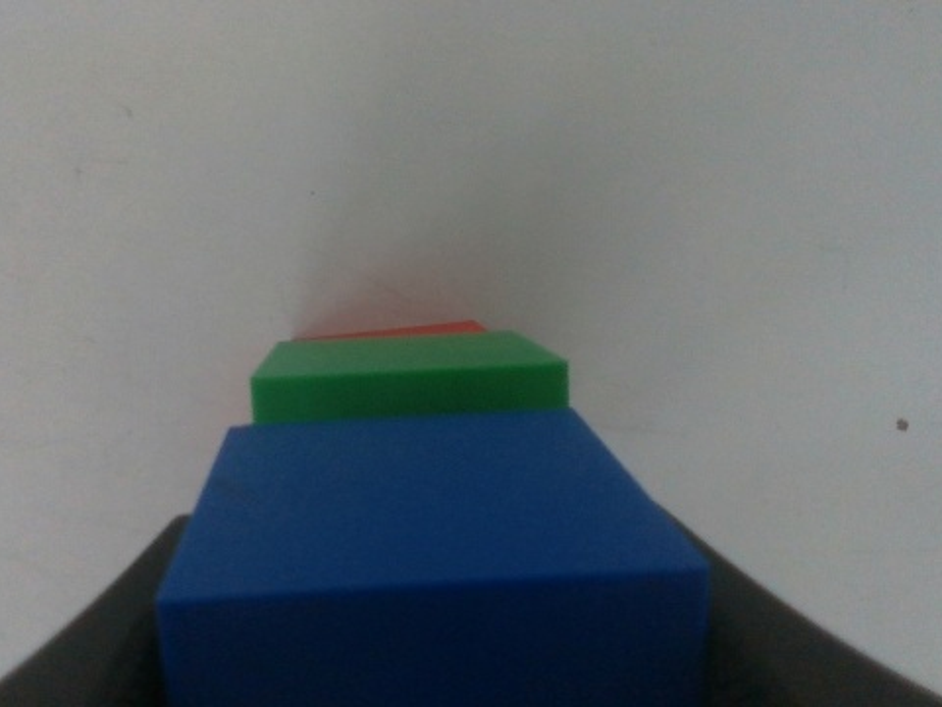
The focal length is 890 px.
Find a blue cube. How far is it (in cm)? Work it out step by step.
Position in the image: (432, 560)
Endpoints: (173, 557), (703, 557)
Span in the image = 703 − 173 = 530 px
Actual span ≈ 5.9 cm
Depth = focal length × actual span ÷ span in the image = 890 × 5.9 ÷ 530 = 9.9 cm
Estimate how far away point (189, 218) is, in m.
0.235
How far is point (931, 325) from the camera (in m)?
0.245
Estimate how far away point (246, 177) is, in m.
0.234
